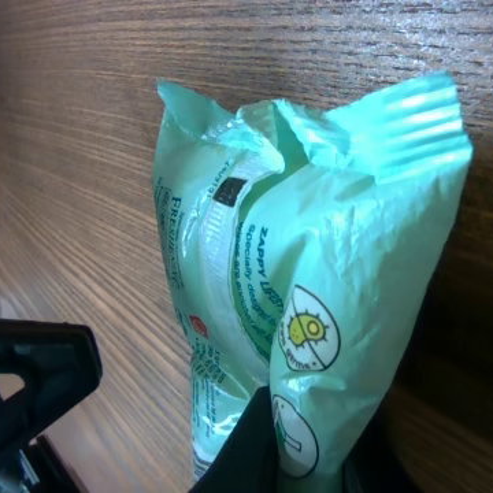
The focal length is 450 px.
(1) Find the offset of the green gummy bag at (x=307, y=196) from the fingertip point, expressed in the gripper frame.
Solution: Travel 0 cm left, 5 cm up and 1 cm back.
